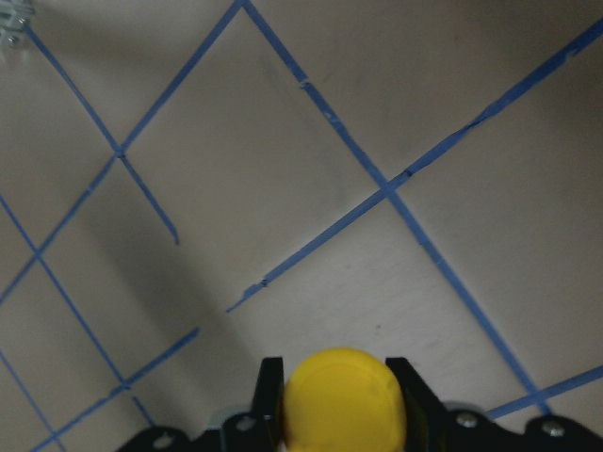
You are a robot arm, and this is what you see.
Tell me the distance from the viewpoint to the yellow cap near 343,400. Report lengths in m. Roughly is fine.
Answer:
0.13 m
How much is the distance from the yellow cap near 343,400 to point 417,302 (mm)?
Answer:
321 mm
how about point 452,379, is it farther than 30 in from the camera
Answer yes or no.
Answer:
no
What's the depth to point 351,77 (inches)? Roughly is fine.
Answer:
16 in
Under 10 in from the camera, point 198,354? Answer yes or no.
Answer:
no
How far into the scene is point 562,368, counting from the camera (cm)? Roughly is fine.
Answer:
40 cm
